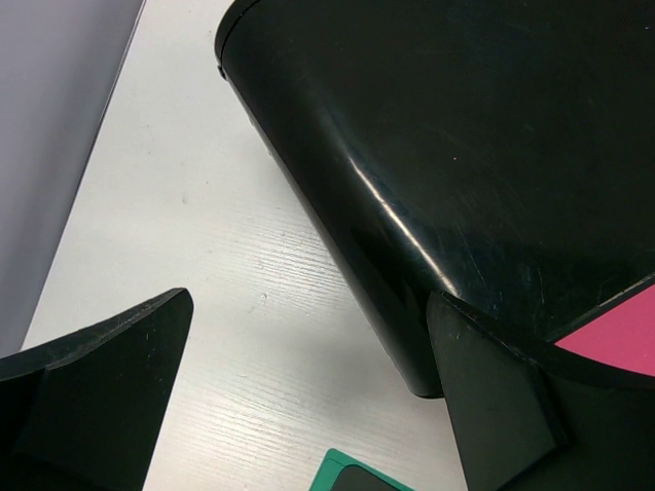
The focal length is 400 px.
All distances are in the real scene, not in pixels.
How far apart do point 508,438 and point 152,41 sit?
432 millimetres

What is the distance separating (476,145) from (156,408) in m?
0.146

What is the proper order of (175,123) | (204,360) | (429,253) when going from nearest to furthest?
(429,253) → (204,360) → (175,123)

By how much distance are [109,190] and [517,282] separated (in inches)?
13.76

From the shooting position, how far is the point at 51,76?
352 millimetres

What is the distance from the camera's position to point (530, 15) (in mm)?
164

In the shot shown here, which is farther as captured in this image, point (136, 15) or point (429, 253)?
point (136, 15)

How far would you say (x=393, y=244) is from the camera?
0.156 metres

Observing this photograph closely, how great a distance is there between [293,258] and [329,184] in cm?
18.4

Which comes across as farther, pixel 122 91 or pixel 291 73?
pixel 122 91

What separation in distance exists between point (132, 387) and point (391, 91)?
138 millimetres

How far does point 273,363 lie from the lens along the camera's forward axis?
0.332m

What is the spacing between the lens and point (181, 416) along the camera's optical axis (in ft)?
1.083

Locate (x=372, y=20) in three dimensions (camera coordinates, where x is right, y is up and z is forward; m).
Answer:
(0.019, 0.093, 0.167)

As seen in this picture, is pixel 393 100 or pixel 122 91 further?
pixel 122 91

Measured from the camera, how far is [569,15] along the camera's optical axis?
16.3 cm

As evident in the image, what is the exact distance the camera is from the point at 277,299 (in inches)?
13.37

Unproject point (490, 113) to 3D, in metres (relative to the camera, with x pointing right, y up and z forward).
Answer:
(0.065, 0.052, 0.159)

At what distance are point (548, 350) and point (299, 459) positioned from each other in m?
0.285

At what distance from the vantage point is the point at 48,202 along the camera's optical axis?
0.367m

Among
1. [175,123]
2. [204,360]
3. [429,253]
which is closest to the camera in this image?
[429,253]

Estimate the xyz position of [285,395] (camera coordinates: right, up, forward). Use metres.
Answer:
(-0.035, -0.124, 0.328)

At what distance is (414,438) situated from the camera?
31.8cm
